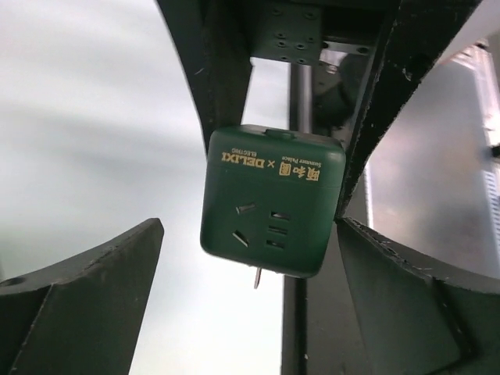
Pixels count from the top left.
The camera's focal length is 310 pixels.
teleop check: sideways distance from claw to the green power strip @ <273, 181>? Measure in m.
right by 0.01
